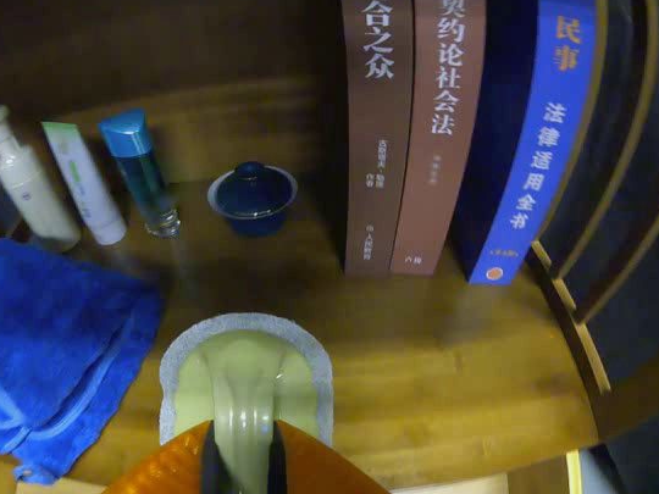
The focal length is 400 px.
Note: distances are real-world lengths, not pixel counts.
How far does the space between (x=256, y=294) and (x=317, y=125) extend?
20.0 cm

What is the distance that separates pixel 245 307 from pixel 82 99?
0.286 m

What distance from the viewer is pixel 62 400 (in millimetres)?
188

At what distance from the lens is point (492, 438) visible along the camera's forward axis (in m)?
0.221

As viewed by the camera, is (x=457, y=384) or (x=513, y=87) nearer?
(x=513, y=87)

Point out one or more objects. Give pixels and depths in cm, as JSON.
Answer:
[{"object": "countertop", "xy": [435, 360], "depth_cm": 26.7}, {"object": "blue towel", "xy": [32, 349], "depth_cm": 19.1}]

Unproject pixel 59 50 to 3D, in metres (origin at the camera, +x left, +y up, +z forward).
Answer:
(0.239, 0.222, 0.269)

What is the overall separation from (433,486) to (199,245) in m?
0.291

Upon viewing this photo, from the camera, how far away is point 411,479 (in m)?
0.204

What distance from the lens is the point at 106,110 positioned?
0.331 m

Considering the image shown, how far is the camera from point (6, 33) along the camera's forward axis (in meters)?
0.235

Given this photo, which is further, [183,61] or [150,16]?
[183,61]

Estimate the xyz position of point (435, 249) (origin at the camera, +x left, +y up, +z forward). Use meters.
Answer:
(-0.081, -0.001, 0.299)

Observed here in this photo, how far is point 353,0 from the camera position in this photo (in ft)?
0.534

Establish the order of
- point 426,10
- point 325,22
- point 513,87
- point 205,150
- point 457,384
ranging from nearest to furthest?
point 426,10 → point 513,87 → point 457,384 → point 325,22 → point 205,150

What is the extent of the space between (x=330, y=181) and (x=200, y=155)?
0.451 ft

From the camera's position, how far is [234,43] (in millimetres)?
304

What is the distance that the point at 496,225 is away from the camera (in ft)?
0.863
